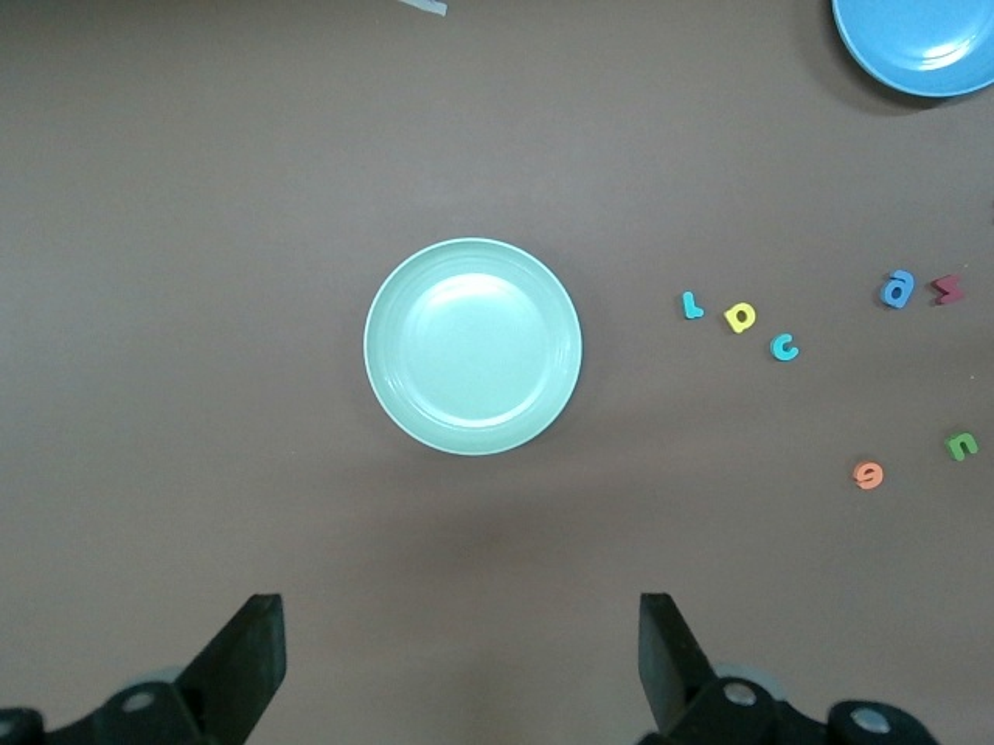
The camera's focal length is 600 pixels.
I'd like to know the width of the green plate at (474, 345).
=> 196 mm
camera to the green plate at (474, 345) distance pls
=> 563 mm
